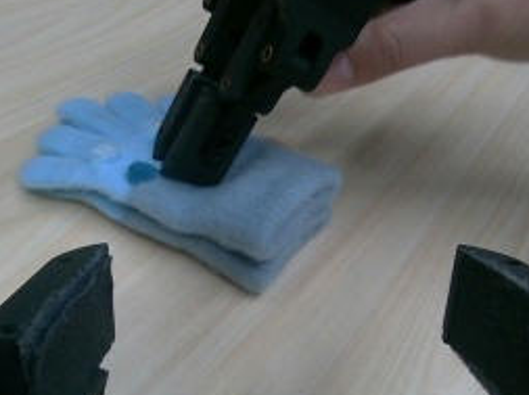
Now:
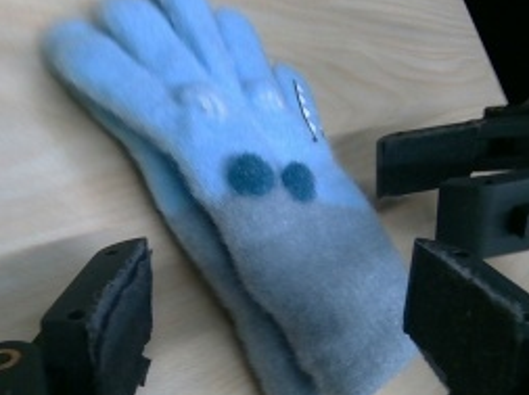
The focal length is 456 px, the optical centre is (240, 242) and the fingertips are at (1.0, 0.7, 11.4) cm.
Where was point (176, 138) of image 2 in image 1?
[92, 179]
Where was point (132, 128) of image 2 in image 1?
[70, 189]
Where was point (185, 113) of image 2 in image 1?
[91, 164]
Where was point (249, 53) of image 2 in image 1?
[134, 108]
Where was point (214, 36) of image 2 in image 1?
[104, 115]
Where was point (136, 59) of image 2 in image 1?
[60, 155]
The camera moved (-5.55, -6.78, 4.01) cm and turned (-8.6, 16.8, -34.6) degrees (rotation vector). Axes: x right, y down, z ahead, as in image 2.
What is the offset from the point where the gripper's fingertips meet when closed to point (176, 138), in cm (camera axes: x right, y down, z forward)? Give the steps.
In image 1: (92, 179)
Lens distortion: small
Corrected for the turn = (92, 179) rotated by (8.6, -16.8, 34.6) degrees = (22, -35)
Disparity in y = -35 - 138 = -173 px
Pixels from centre = -35 - 242 = -277 px
Depth = (focal length · move down - pixels from centre · move ahead) / disparity = (456 · (-6.78) - (-277) · 4.01) / (-173) = (-3091.68 - (-1110.77)) / (-173) = -1980.91 / (-173) = 11.5 cm
Right of the camera = (x - centre x) · depth / focal length = (176 - 240) · 11.5 / 456 = -1.6 cm
Down from the camera = (y - centre y) · depth / focal length = (138 - 242) · 11.5 / 456 = -2.6 cm
From the fingertips = (right, down, depth) - fingertips = (-1.6, -2.6, 11.5) - (1.0, 0.7, 11.4) = (-2.6, -3.3, 0.1) cm
Would closing now pinch that exact spot? no
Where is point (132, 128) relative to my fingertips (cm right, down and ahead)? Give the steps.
In image 1: (70, 189)
Lens distortion: small
Corrected for the turn = (70, 189) rotated by (8.6, -16.8, 34.6) degrees = (-10, -45)
Disparity in y = -45 - 128 = -173 px
Pixels from centre = -45 - 242 = -287 px
Depth = (focal length · move down - pixels from centre · move ahead) / disparity = (456 · (-6.78) - (-287) · 4.01) / (-173) = (-3091.68 - (-1150.87)) / (-173) = -1940.81 / (-173) = 11.2 cm
Right of the camera = (x - centre x) · depth / focal length = (132 - 240) · 11.2 / 456 = -2.7 cm
Down from the camera = (y - centre y) · depth / focal length = (128 - 242) · 11.2 / 456 = -2.8 cm
From the fingertips = (right, down, depth) - fingertips = (-2.7, -2.8, 11.2) - (1.0, 0.7, 11.4) = (-3.7, -3.5, -0.2) cm
Would closing now pinch that exact spot? no
